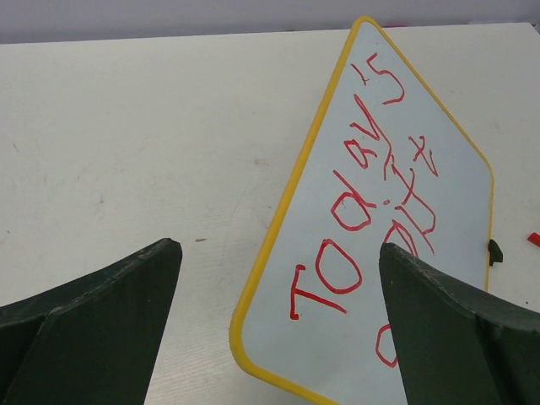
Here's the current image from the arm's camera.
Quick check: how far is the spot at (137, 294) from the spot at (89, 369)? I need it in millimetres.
approximately 28 mm
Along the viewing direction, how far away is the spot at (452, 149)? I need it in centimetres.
approximately 41.1 cm
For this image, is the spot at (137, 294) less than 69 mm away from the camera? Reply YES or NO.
NO
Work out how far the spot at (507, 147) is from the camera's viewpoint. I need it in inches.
approximately 21.1 in
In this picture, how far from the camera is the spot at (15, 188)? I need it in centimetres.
approximately 43.2 cm
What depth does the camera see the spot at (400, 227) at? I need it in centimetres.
approximately 32.0 cm
